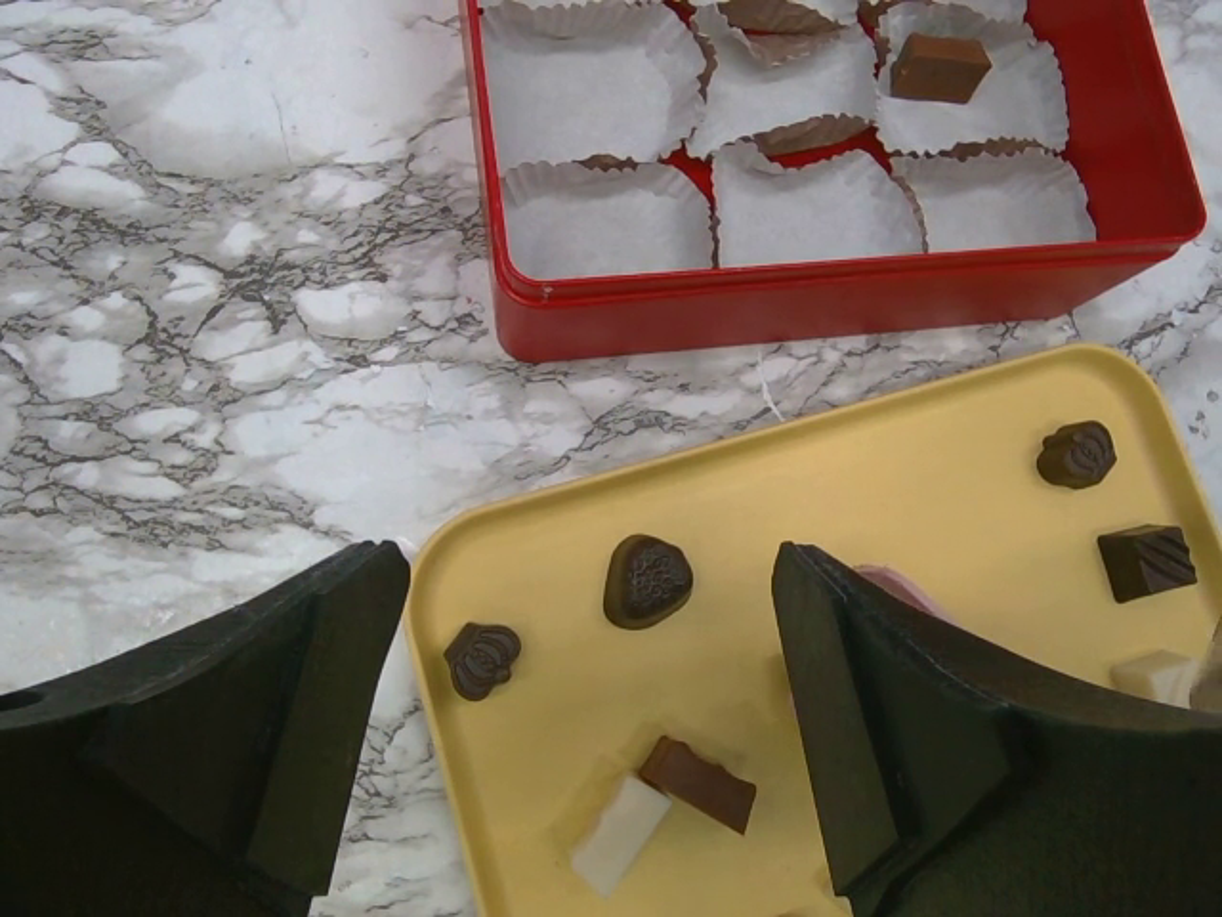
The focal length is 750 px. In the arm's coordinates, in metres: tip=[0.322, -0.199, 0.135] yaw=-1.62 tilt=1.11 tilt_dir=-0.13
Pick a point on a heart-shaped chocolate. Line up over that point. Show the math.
Heart-shaped chocolate: pixel (652, 581)
Going straight down, the gripper lands at: (545, 597)
Error right in the image: about 0.035 m
Error up in the image: about 0.005 m
Image right, in the arm's axes = (cos(yaw), sin(yaw)) = (cos(-1.62), sin(-1.62)) = (-0.049, -0.999)
Image up, in the arm's axes = (-sin(yaw), cos(yaw)) = (0.999, -0.049)
Move = error right * image right + error up * image up = 0.035 * (-0.049, -0.999) + 0.005 * (0.999, -0.049) = (0.003, -0.035) m
Goal = tip + move = (0.322, -0.199) + (0.003, -0.035) = (0.325, -0.234) m
Distance to move = sqrt(0.003^2 + (-0.035)^2) = 0.035 m
Lined up before the move (within 0.02 m)? 0.035 >= 0.02, so no
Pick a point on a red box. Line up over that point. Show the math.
Red box: pixel (1127, 151)
Going straight down, the gripper lands at: (545, 597)
Error right in the image: about 0.217 m
Error up in the image: about 0.168 m
Image right, in the arm's axes = (cos(yaw), sin(yaw)) = (cos(-1.62), sin(-1.62)) = (-0.049, -0.999)
Image up, in the arm's axes = (-sin(yaw), cos(yaw)) = (0.999, -0.049)
Move = error right * image right + error up * image up = 0.217 * (-0.049, -0.999) + 0.168 * (0.999, -0.049) = (0.157, -0.225) m
Goal = tip + move = (0.322, -0.199) + (0.157, -0.225) = (0.479, -0.424) m
Distance to move = sqrt(0.157^2 + (-0.225)^2) = 0.274 m
Lined up before the move (within 0.02 m)? 0.274 >= 0.02, so no
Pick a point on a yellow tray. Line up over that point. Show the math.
Yellow tray: pixel (919, 482)
Going straight down, the gripper lands at: (545, 597)
Error right in the image: about 0.144 m
Error up in the image: about 0.045 m
Image right, in the arm's axes = (cos(yaw), sin(yaw)) = (cos(-1.62), sin(-1.62)) = (-0.049, -0.999)
Image up, in the arm's axes = (-sin(yaw), cos(yaw)) = (0.999, -0.049)
Move = error right * image right + error up * image up = 0.144 * (-0.049, -0.999) + 0.045 * (0.999, -0.049) = (0.038, -0.146) m
Goal = tip + move = (0.322, -0.199) + (0.038, -0.146) = (0.360, -0.345) m
Distance to move = sqrt(0.038^2 + (-0.146)^2) = 0.151 m
Lined up before the move (within 0.02 m)? 0.151 >= 0.02, so no
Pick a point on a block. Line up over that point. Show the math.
Block: pixel (936, 67)
Going straight down, the gripper lands at: (545, 597)
Error right in the image: about 0.157 m
Error up in the image: about 0.217 m
Image right, in the arm's axes = (cos(yaw), sin(yaw)) = (cos(-1.62), sin(-1.62)) = (-0.049, -0.999)
Image up, in the arm's axes = (-sin(yaw), cos(yaw)) = (0.999, -0.049)
Move = error right * image right + error up * image up = 0.157 * (-0.049, -0.999) + 0.217 * (0.999, -0.049) = (0.209, -0.167) m
Goal = tip + move = (0.322, -0.199) + (0.209, -0.167) = (0.531, -0.366) m
Distance to move = sqrt(0.209^2 + (-0.167)^2) = 0.268 m
Lined up before the move (within 0.02 m)? 0.268 >= 0.02, so no
